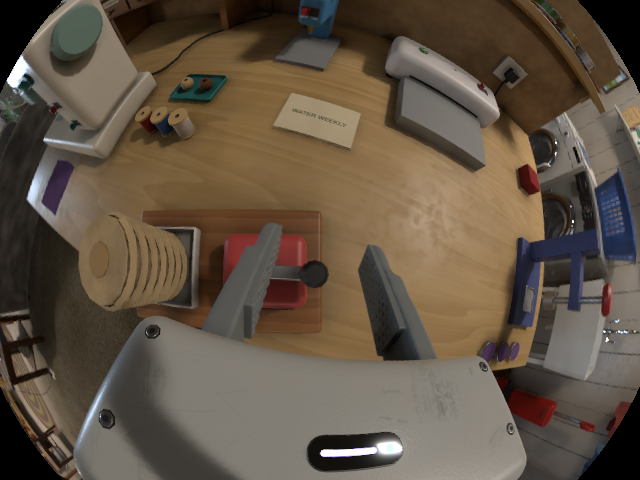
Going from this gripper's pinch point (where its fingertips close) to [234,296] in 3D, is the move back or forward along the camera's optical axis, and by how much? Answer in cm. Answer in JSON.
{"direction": "back", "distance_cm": 7.7}

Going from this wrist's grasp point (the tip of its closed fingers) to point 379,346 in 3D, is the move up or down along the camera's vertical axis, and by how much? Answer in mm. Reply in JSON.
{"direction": "down", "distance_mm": 47}

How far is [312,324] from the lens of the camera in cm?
22.0

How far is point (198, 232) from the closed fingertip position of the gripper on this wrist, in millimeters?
151

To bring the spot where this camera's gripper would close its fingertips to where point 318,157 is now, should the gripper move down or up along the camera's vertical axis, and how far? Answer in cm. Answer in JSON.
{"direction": "up", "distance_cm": 11.8}

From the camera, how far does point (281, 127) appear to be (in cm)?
27.7

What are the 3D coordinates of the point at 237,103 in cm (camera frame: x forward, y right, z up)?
(28.0, -13.6, 22.4)

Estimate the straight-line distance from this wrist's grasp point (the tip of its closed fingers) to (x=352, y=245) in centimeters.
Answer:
13.1

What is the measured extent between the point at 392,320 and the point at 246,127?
0.315 meters

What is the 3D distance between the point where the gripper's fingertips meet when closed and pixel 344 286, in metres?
0.132

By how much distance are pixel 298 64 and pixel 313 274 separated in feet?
1.309

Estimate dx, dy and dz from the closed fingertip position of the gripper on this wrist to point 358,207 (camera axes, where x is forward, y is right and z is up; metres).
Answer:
(0.134, 0.050, 0.046)

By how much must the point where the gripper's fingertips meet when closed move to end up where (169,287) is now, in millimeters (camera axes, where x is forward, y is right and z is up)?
(13, -142, -42)

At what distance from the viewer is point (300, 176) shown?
27.5 cm

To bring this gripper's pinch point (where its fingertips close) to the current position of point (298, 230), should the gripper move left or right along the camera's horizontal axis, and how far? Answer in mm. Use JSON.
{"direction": "left", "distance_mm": 25}

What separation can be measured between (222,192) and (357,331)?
0.835 feet

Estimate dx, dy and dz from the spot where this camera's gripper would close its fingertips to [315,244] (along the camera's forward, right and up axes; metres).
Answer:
(0.087, -0.007, -0.003)

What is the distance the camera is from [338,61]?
327 millimetres

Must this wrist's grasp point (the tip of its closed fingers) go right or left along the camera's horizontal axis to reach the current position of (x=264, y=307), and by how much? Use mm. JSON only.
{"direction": "left", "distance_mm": 52}

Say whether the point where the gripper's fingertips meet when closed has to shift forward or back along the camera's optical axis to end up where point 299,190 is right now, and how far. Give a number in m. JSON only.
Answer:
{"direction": "forward", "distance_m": 0.126}
